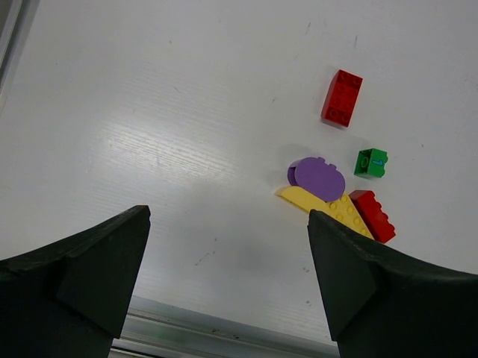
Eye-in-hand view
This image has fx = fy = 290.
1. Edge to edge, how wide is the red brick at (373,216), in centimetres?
2.5 cm.
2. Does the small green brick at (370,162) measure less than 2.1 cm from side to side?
No.
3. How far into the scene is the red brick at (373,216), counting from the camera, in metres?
0.341 m.
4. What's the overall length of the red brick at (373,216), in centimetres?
6.8 cm.
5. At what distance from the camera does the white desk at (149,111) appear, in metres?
0.341 m.
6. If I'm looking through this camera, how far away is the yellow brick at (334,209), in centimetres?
34.5 cm.
